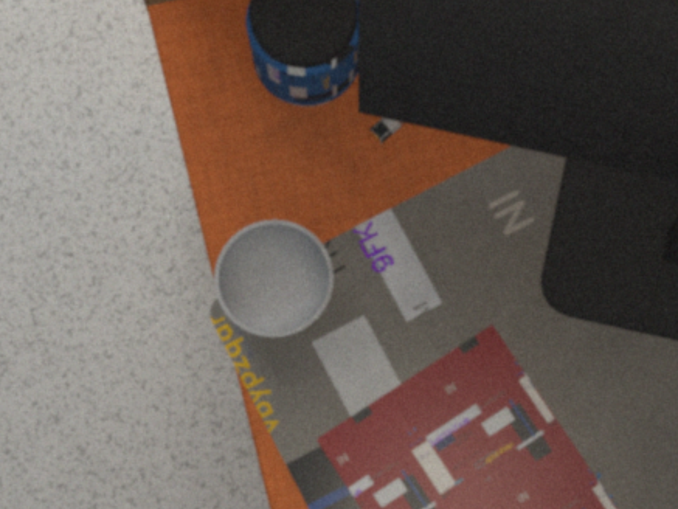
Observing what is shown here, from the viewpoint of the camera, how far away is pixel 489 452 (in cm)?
114.6

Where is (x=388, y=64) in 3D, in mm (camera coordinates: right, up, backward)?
(30, 113, -973)

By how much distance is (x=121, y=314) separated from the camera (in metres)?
1.860

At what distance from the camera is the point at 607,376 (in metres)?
1.180

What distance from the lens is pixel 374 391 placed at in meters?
1.180

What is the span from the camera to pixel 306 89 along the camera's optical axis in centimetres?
117.5

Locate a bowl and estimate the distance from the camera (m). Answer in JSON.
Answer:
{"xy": [273, 278], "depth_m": 1.192}

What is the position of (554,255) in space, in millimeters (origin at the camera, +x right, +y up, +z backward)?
(157, -1, -1188)

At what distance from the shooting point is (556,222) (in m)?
1.192

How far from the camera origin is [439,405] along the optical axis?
3.783 ft

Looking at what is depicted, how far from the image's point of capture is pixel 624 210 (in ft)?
3.916
